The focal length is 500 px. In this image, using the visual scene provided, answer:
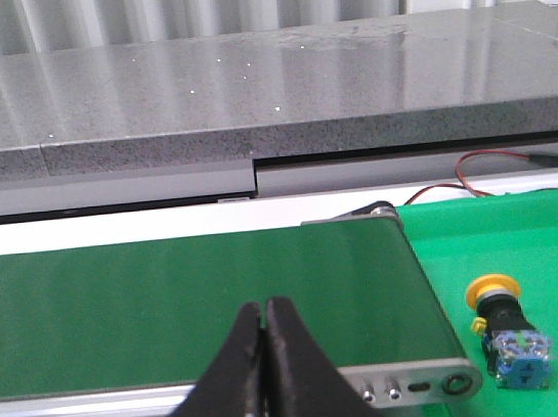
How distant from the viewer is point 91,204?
0.530m

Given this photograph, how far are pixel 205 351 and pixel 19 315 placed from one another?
130 millimetres

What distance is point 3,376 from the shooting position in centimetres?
27.6

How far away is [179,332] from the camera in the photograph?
29.1cm

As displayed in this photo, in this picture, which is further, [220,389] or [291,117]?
[291,117]

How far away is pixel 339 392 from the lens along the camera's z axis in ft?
0.248

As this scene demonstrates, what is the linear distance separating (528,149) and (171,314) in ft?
1.350

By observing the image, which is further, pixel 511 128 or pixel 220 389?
pixel 511 128

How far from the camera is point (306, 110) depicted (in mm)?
504

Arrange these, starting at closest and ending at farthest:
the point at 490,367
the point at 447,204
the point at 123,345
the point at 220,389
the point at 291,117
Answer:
the point at 220,389
the point at 123,345
the point at 490,367
the point at 447,204
the point at 291,117

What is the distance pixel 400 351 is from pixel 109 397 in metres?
0.153

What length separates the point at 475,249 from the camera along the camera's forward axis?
42.1 centimetres

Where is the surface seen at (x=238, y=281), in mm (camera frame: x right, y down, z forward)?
(-27, 47, 324)

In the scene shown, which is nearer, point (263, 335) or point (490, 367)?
point (263, 335)

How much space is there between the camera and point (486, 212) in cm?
43.1

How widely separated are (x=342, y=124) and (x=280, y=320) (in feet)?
1.312

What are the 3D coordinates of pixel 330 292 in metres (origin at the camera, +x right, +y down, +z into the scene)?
(0.031, 0.051, 0.305)

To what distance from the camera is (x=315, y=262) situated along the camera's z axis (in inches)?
13.04

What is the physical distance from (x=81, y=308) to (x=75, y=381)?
6.0cm

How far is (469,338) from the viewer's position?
0.339m

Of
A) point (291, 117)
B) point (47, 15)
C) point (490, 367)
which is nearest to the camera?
point (490, 367)

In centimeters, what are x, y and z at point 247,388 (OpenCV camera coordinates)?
(-0.5, 2.8, 7.8)

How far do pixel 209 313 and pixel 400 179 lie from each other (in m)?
0.299
